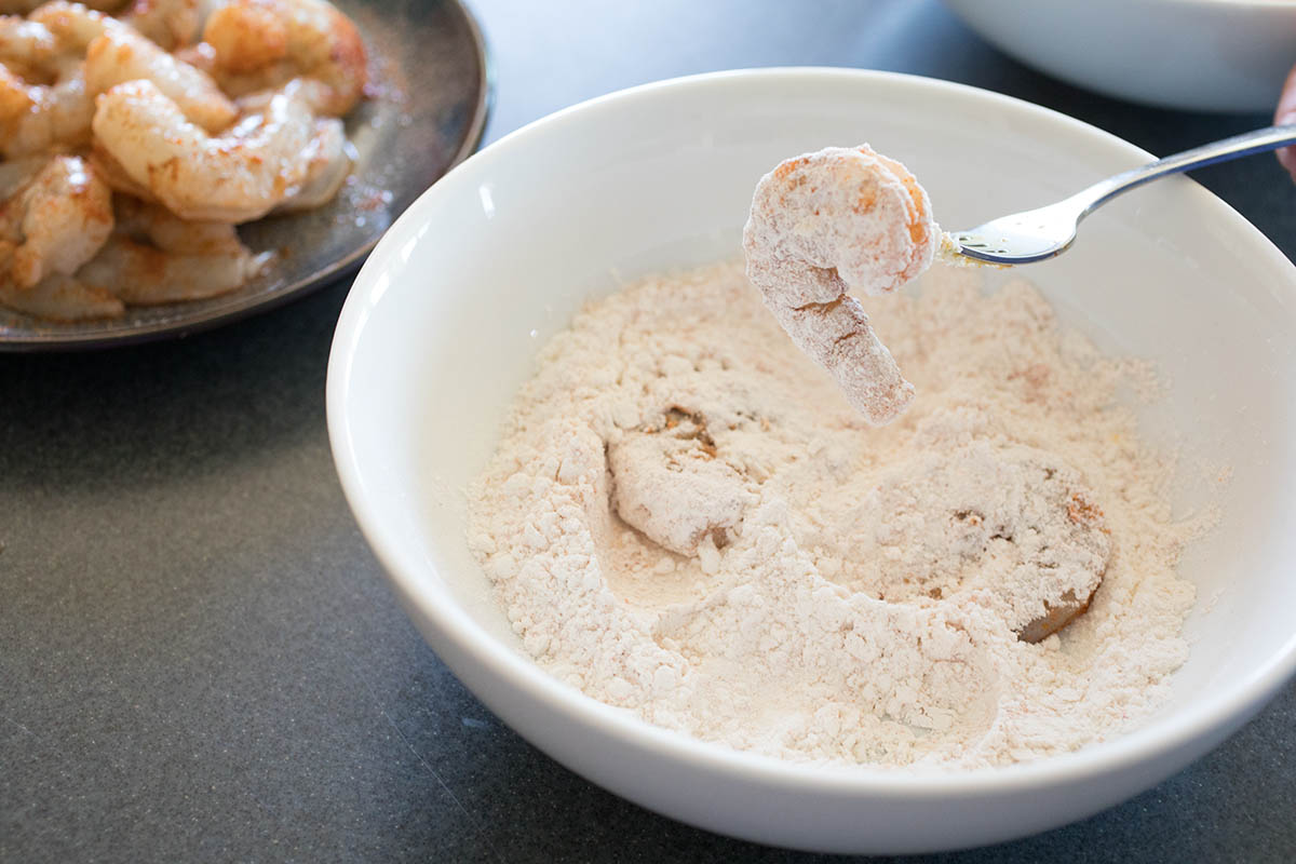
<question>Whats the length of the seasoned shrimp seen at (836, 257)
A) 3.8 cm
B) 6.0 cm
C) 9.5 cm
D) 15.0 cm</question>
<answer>B)</answer>
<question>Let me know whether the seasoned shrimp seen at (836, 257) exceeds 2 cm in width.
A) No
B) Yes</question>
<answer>B)</answer>
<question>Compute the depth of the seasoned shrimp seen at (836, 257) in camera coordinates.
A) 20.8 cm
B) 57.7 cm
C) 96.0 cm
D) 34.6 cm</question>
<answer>D)</answer>
